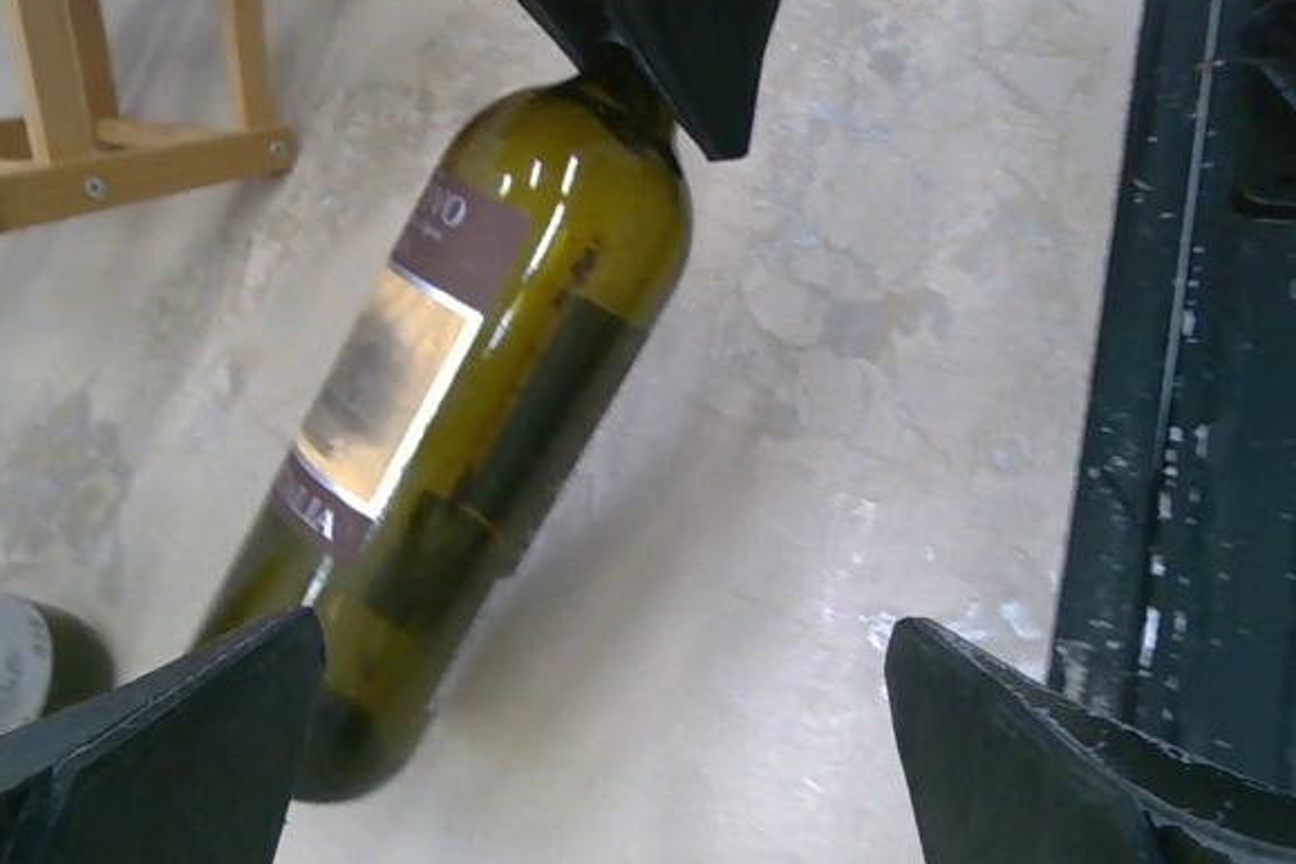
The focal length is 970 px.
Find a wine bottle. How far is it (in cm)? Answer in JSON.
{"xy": [536, 265], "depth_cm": 24.4}
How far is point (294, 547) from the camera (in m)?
0.259
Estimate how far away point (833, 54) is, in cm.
41.9
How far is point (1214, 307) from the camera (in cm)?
33.6
